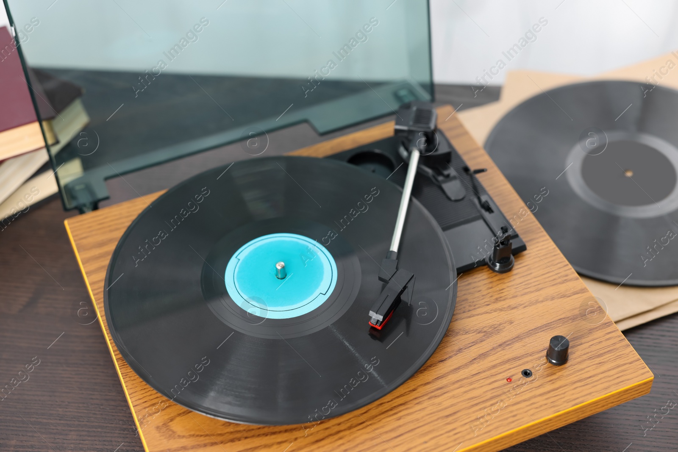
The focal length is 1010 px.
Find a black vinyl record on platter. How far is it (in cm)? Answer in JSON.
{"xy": [267, 314], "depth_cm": 85.0}
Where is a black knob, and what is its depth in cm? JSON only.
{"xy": [501, 253], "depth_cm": 89.1}
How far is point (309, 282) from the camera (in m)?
0.879
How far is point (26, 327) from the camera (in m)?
0.976
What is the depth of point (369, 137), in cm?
104.0
